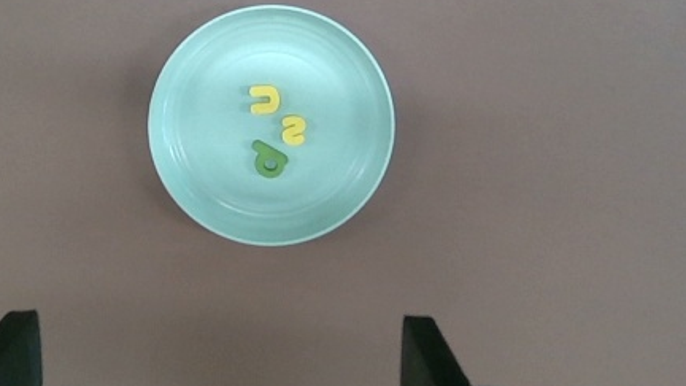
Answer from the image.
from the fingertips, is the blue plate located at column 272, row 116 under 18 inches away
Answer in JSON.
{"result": true}
